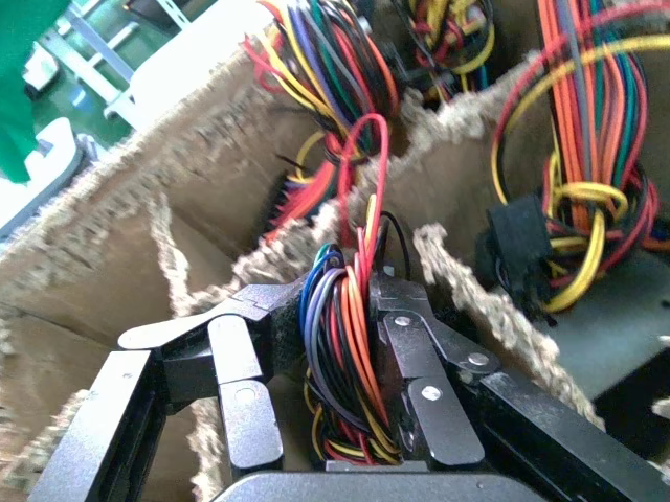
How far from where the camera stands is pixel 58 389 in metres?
0.213

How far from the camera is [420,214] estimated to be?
7.02 inches

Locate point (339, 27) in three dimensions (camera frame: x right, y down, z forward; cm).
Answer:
(0.1, -7.1, 14.6)

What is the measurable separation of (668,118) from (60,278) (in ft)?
0.861

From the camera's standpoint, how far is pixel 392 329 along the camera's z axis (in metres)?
0.109

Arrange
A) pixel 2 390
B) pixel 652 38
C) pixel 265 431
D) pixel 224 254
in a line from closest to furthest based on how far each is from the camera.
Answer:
pixel 265 431 → pixel 652 38 → pixel 2 390 → pixel 224 254

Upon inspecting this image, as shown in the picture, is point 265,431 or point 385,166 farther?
point 385,166

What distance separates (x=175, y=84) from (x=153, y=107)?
0.058m

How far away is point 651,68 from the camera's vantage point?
14.6 centimetres

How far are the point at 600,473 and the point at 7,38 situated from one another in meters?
1.511

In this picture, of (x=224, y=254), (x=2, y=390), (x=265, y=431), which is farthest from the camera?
(x=224, y=254)

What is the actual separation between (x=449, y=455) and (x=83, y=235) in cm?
20.3

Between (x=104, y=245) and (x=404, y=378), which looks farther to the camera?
(x=104, y=245)

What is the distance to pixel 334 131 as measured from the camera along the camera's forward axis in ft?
0.622

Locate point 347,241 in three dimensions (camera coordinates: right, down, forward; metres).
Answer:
(0.004, -0.004, 0.167)

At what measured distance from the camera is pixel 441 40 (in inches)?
7.25

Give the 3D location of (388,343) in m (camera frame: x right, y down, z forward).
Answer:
(0.012, 0.021, 0.106)

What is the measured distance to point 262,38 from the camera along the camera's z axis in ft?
0.604

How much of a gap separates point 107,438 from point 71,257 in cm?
17.3

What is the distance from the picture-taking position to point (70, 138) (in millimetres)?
1727

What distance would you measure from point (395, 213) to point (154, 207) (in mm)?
111

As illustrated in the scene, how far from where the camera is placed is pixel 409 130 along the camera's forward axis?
0.179 m

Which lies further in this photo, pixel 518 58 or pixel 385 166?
pixel 518 58
